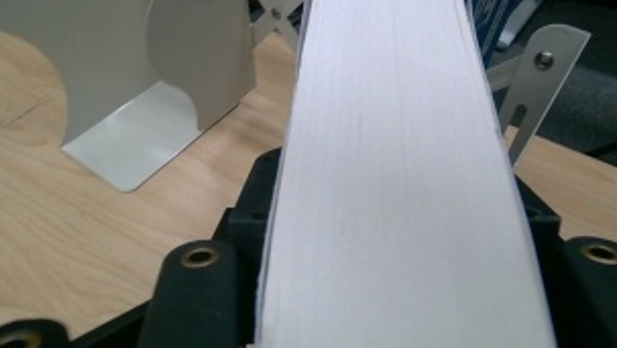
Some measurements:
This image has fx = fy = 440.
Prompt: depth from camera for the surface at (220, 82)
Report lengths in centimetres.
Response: I'd say 35.8 centimetres.

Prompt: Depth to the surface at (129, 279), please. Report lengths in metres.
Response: It's 0.312 metres away.

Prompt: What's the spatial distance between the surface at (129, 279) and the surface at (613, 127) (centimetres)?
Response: approx 144.3 centimetres

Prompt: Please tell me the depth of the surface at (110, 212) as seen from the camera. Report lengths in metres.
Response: Somewhere near 0.347 metres.

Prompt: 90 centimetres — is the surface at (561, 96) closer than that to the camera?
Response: no

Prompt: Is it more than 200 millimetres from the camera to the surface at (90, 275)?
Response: yes

